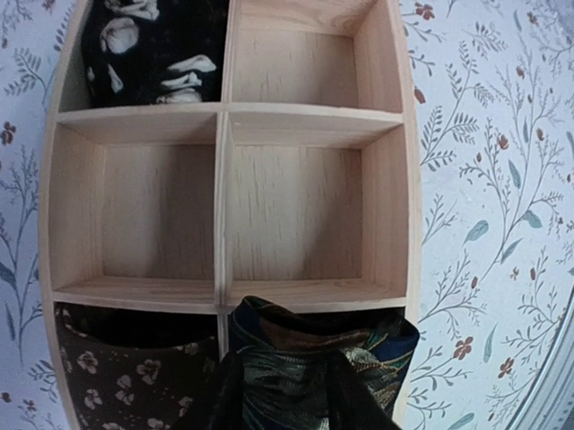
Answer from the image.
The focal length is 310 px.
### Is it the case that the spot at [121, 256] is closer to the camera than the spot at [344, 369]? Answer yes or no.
No

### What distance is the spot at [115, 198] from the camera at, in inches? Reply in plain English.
Close to 6.0 in.

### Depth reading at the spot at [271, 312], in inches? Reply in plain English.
3.7 in from the camera.

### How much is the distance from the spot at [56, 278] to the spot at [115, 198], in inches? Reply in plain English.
About 2.4 in.

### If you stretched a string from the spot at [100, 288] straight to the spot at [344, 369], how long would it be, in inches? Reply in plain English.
4.1 in or so.

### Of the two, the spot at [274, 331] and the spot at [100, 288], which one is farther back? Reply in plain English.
The spot at [100, 288], I'd say.

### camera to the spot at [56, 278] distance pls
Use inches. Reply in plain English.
Maybe 4.0 in.

